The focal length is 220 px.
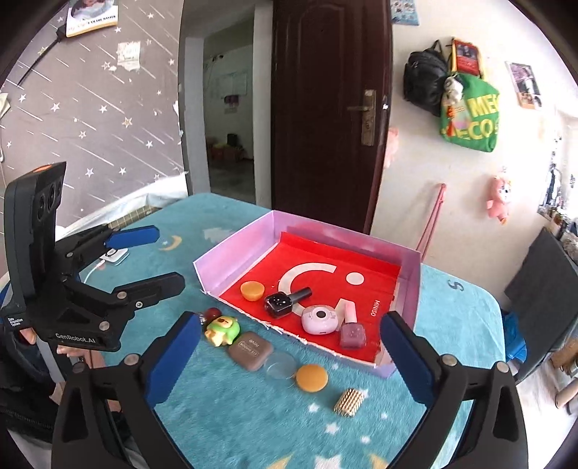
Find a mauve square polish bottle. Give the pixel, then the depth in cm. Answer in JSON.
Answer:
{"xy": [351, 333], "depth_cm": 26.9}

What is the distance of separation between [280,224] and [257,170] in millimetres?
1322

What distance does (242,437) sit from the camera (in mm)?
171

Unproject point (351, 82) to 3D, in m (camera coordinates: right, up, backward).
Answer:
(0.275, 0.748, -0.748)

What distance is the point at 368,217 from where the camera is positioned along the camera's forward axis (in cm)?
103.1

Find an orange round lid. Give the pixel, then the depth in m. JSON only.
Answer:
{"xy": [312, 377], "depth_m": 0.224}

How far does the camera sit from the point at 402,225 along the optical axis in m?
1.225

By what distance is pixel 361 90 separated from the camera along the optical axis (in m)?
0.733

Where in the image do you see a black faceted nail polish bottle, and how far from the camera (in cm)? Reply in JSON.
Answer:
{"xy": [280, 304], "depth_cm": 30.9}

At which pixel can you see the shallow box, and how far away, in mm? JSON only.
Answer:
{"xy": [234, 249], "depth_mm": 389}

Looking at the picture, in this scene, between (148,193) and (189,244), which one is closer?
(189,244)

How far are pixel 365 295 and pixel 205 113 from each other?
5.280 m

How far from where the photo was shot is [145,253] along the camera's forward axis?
441mm

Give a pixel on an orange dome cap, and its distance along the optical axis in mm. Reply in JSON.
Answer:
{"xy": [251, 290], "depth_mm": 334}

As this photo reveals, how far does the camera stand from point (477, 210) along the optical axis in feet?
2.928

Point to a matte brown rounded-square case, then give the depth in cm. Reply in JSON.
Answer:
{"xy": [250, 350], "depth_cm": 25.2}

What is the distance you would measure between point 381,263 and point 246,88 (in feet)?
14.374

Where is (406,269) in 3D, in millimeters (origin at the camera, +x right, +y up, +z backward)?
(214, -35, -365)

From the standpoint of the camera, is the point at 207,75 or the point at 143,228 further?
the point at 207,75

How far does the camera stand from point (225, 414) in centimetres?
19.3

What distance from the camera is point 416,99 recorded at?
0.746 meters

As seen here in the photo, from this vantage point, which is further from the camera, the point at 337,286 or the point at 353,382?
the point at 337,286

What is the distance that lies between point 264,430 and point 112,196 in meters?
0.788
